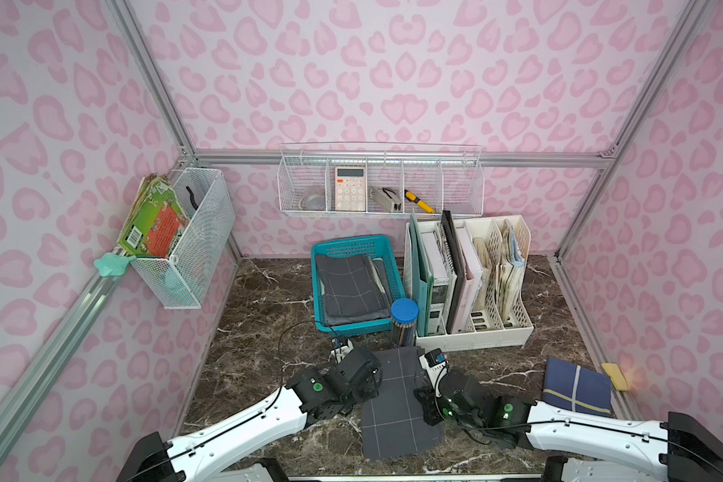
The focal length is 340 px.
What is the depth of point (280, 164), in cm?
92.6
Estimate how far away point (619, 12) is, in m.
0.740
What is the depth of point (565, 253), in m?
1.237
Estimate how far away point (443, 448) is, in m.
0.818
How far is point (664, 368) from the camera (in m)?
0.839
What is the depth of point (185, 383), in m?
0.971
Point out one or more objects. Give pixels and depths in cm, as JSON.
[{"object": "beige grey folded pillowcase", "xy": [378, 266], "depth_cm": 115.6}, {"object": "pink white book", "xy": [469, 257], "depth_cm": 87.7}, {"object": "white desktop file organizer", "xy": [469, 280], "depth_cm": 76.1}, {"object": "green red book", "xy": [157, 219], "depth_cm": 74.8}, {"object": "yellow sponge", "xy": [613, 370], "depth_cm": 97.9}, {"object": "grey stapler", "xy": [380, 197], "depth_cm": 103.7}]
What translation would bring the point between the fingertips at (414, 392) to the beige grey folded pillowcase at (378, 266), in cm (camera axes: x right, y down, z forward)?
-8.9, -31.8, 35.6
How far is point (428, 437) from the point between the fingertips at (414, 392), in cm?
12.3
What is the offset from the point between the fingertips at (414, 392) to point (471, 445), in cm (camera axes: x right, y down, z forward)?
13.8, 13.6, 2.2
